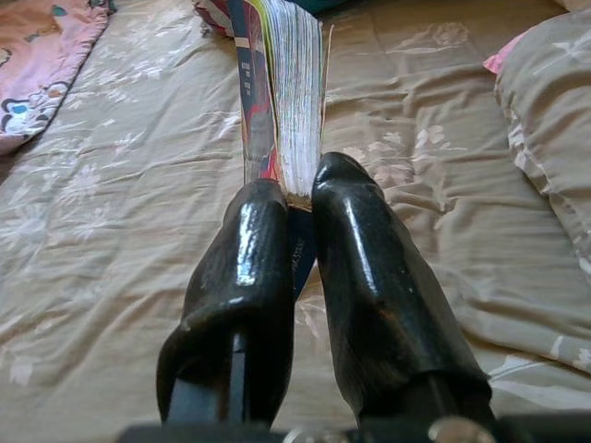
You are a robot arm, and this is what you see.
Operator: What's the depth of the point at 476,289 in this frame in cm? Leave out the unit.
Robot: 36.9
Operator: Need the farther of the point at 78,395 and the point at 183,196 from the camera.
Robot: point at 183,196
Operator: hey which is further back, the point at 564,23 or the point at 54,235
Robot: point at 54,235
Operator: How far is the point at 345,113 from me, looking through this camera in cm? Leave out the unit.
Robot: 58.4
